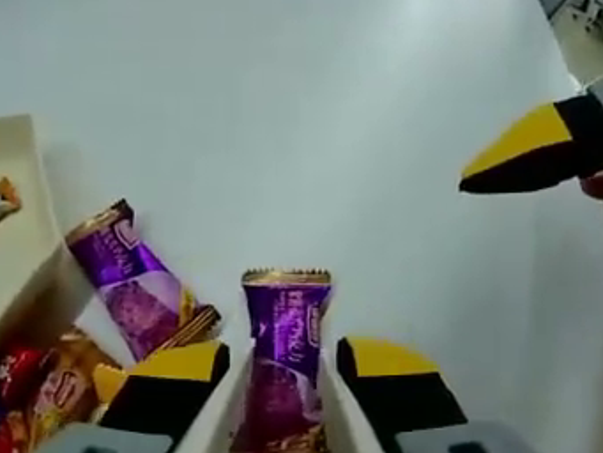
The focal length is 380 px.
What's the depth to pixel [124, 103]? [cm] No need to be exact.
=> 25
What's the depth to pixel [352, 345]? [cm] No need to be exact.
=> 10
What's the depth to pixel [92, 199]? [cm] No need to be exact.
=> 19
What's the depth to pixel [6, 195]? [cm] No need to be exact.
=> 17
